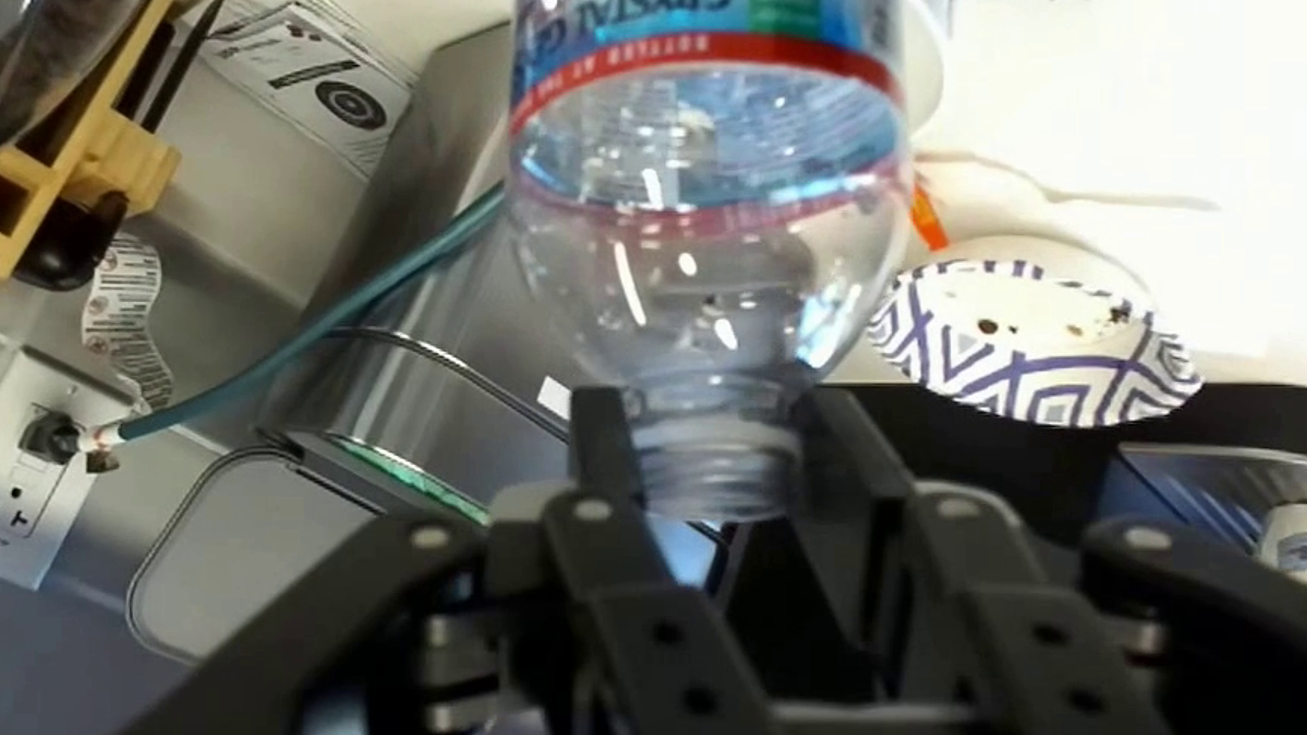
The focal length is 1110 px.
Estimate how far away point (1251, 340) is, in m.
0.506
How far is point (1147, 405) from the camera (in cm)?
52.6
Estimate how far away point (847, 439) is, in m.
0.149
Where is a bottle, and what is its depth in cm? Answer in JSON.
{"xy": [708, 110], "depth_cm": 15.7}
